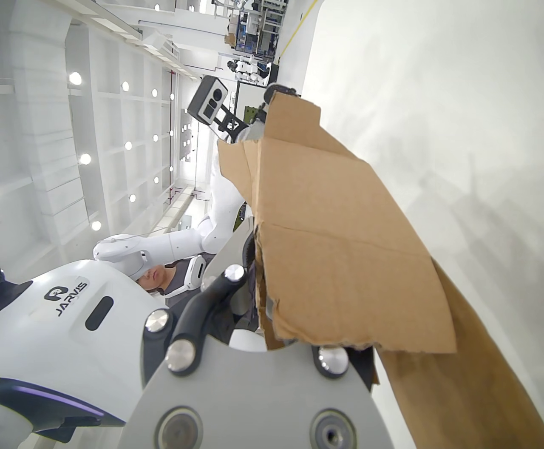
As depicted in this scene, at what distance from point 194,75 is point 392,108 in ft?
24.154

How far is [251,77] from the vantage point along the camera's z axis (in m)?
3.801

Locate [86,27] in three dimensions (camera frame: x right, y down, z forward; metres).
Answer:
(-3.501, -3.589, 3.392)

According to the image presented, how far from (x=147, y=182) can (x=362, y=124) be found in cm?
693.4

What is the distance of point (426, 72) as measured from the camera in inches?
7.65

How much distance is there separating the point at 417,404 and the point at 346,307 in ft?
0.221

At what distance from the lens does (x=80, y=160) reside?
4118 mm

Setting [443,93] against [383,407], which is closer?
[443,93]

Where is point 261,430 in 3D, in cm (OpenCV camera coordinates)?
(-0.2, 4.8, 4.1)

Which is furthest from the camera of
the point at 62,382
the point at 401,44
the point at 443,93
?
the point at 62,382

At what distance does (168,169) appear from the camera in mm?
6800

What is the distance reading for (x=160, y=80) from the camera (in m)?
5.814

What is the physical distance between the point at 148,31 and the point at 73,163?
329.2 cm

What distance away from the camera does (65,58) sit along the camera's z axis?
139.28 inches

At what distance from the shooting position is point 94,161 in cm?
423.8

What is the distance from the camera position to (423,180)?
0.634ft

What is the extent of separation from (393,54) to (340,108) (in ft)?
0.431

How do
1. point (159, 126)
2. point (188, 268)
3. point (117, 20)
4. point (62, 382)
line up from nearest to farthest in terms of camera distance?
point (62, 382) < point (188, 268) < point (117, 20) < point (159, 126)

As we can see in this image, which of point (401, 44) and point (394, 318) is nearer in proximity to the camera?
point (394, 318)

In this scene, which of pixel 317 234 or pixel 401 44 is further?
pixel 401 44

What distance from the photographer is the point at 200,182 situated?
6798 millimetres

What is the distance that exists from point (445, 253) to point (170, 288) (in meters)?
1.011

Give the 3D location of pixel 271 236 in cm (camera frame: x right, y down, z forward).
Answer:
(0.1, 0.8, 7.7)
